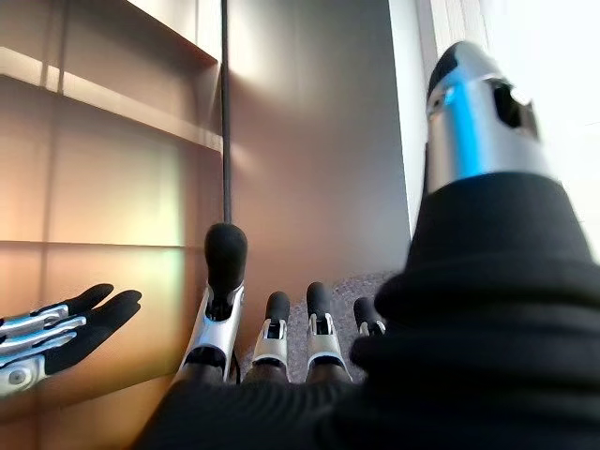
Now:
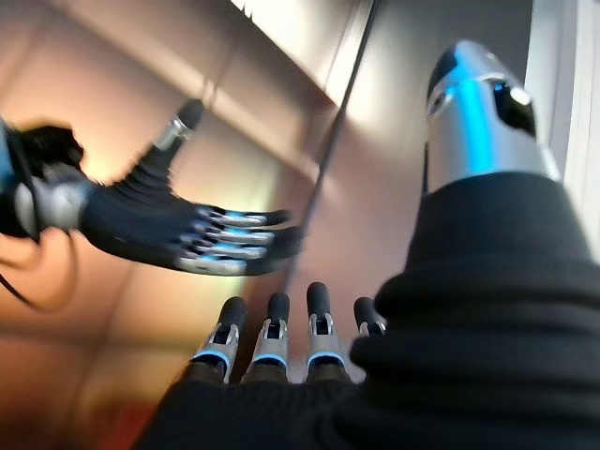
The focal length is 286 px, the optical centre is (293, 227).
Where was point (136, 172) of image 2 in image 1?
moved
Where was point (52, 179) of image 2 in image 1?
out of view
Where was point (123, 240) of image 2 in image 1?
moved
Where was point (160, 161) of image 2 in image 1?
moved
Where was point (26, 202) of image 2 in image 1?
out of view
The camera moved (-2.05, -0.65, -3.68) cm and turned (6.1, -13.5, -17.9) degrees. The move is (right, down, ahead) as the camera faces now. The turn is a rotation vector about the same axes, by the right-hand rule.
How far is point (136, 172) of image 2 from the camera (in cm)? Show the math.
In image 1: it moved, so can't triangulate
Depth: about 21.1 cm
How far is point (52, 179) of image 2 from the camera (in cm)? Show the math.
In image 1: out of view, so can't triangulate
Depth: about 20.8 cm
